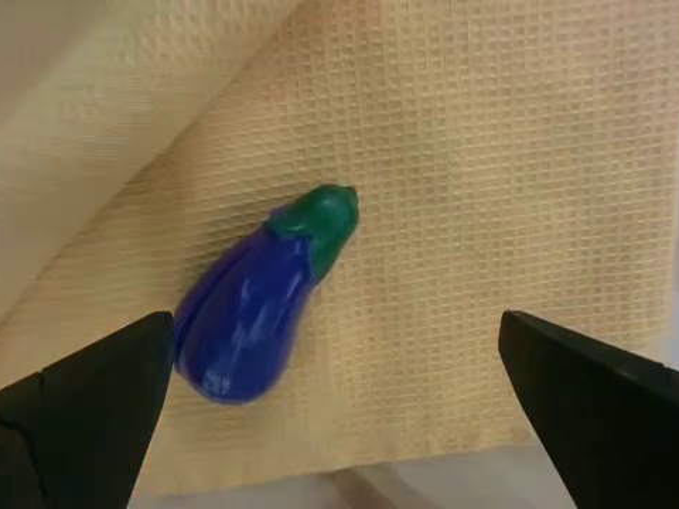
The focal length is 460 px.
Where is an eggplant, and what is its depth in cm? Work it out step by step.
Position in the image: (258, 300)
Endpoints: (201, 395), (304, 193)
Apparent size = √((304 - 201)² + (395 - 193)²) = 227 px
Actual size ≈ 6.5 cm
Depth = focal length · actual size / apparent size = 460 · 6.5 / 227 = 13.2 cm
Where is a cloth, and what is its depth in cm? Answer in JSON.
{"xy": [494, 184], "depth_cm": 15.2}
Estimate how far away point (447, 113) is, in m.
0.146
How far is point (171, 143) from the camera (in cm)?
14.1
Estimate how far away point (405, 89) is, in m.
0.144
